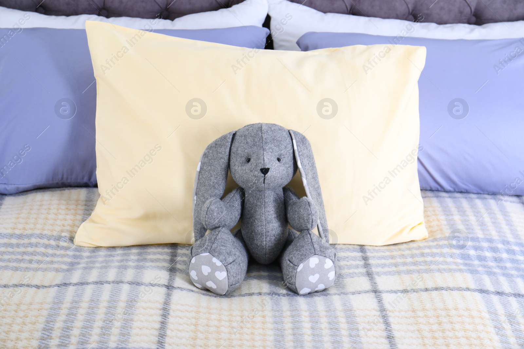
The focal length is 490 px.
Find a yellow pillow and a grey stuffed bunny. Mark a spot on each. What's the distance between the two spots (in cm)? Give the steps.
Yellow pillow: at (234, 97), depth ~ 100.0 cm
Grey stuffed bunny: at (259, 211), depth ~ 92.0 cm
Gap in the image plane ~ 23.3 cm
Depth gap = 100.0 - 92.0 = 8.0 cm
Distance = sqrt(gap in the image plane**2 + depth gap**2) = sqrt(23.3**2 + 8.0**2) = 24.6 cm
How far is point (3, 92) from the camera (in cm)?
112.1
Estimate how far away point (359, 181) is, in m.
1.00
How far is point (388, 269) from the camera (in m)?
0.97
